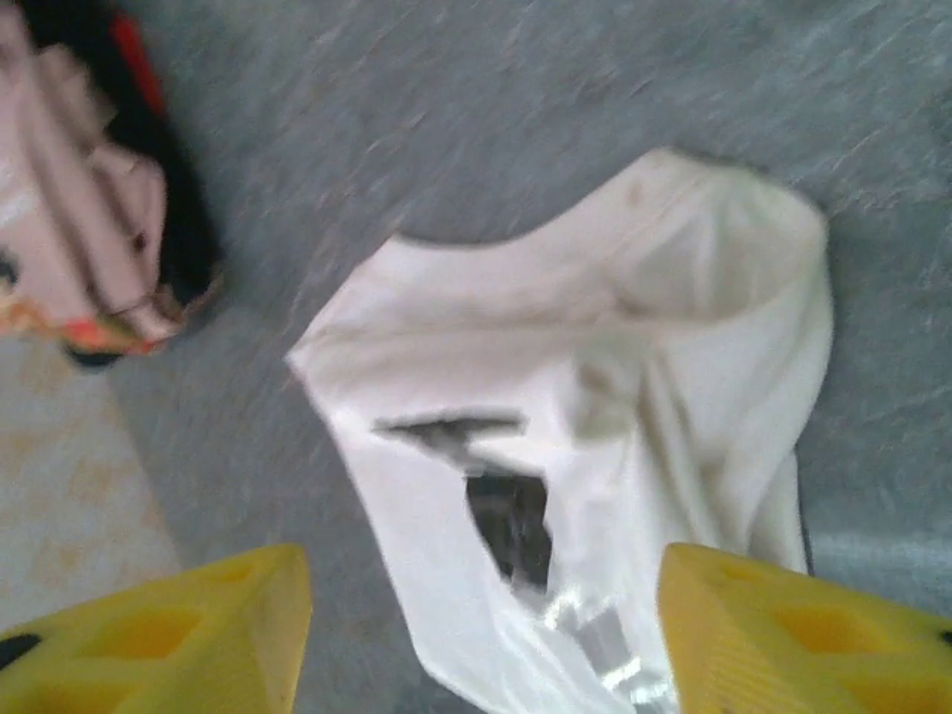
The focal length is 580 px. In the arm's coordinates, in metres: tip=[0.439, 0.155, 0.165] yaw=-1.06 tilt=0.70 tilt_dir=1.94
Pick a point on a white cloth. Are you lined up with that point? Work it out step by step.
White cloth: at (649, 330)
Where the gripper would land if lowered vertically: (723, 366)
Offset right in the image ≈ -0.022 m
Offset up in the image ≈ 0.008 m
Image right, in the arm's axes = (cos(yaw), sin(yaw)) = (cos(-1.06), sin(-1.06)) = (0.489, -0.872)
Image up, in the arm's axes = (-sin(yaw), cos(yaw)) = (0.872, 0.489)
Move = offset right * image right + offset up * image up = -0.022 * (0.489, -0.872) + 0.008 * (0.872, 0.489) = (-0.004, 0.023) m
New position = tip + move = (0.439, 0.155) + (-0.004, 0.023) = (0.435, 0.178) m
Length of the move = sqrt((-0.004)^2 + 0.023^2) = 0.023 m
Lined up (within 0.02 m)? 0.023 >= 0.02, so no
